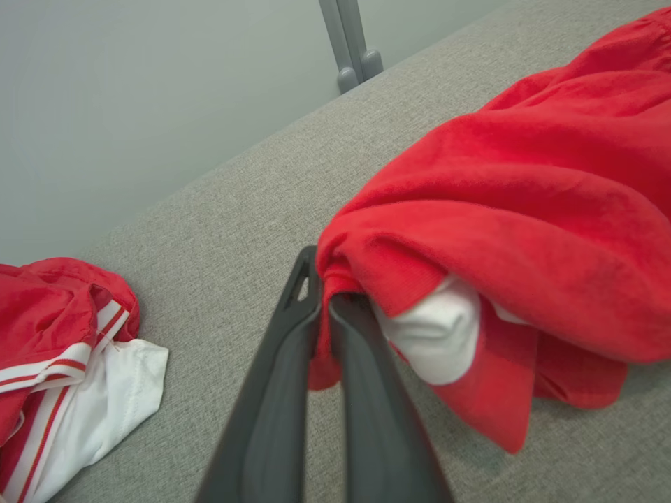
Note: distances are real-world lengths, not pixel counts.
Q1. Quick check: how far is the spot at (563,395) from the spot at (318,150)? A rough figure will do.
A1. 0.22 meters

Q2. How far away from the viewer does the spot at (175,413) sit? A rough figure will do.
A2. 0.18 meters

Q3. How far is the spot at (532,483) from where the picture was taken? A rough figure will do.
A3. 0.14 meters

Q4. So how far away from us is the spot at (18,193) in this picture? A rough figure will do.
A4. 0.40 meters

Q5. How far back from the lens is the spot at (17,122)? A rough figure will do.
A5. 0.36 meters

Q6. The spot at (175,413) from the spot at (17,122), distance? A rough figure will do.
A6. 0.42 meters

